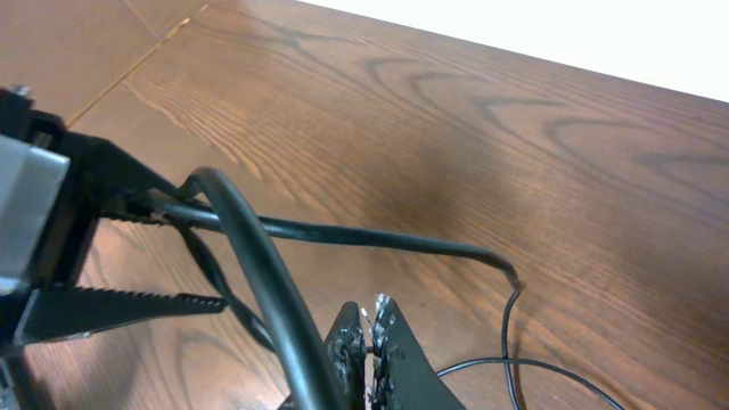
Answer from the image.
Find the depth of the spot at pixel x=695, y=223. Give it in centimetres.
34.7
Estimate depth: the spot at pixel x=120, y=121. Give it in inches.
27.8
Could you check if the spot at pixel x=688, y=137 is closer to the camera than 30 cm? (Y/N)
N
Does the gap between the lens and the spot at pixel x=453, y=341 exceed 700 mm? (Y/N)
N
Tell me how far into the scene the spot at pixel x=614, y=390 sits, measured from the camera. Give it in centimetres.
30.4
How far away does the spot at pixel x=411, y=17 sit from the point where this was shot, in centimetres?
59.2
